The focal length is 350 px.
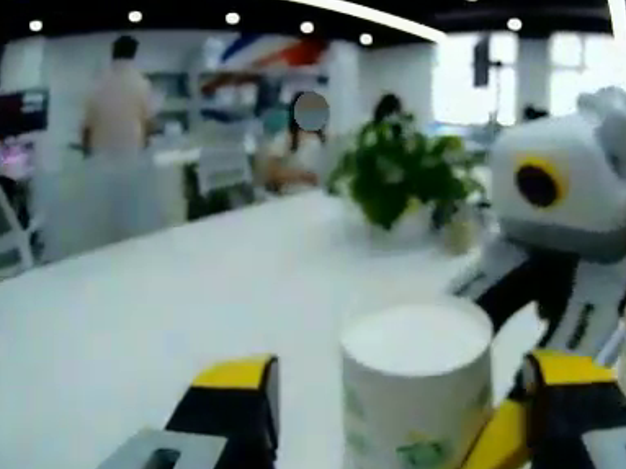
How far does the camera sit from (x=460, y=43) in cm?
484.8

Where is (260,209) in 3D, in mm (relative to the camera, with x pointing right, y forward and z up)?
(-192, 1260, 86)

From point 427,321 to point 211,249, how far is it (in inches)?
34.19

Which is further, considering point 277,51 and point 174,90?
point 277,51

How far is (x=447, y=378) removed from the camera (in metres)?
0.090

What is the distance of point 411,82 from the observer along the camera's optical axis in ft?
18.633

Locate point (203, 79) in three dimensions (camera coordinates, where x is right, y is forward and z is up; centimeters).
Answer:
(-181.7, 487.0, 232.6)

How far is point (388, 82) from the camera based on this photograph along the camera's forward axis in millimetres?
6025

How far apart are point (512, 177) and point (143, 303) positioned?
71.4cm

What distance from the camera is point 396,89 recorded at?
5.927 m

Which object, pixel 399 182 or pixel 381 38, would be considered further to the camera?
pixel 381 38

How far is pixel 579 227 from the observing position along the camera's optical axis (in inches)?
4.89

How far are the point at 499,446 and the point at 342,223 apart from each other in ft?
3.244

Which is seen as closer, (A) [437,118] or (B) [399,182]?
(B) [399,182]

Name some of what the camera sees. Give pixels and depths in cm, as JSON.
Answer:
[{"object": "white table", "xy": [144, 330], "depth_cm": 57.3}, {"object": "potted plant", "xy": [406, 175], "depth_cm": 74.8}]

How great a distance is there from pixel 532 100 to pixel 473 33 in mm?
1545

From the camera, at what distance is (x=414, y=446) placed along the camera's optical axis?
9.7cm

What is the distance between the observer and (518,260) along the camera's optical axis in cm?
16.2
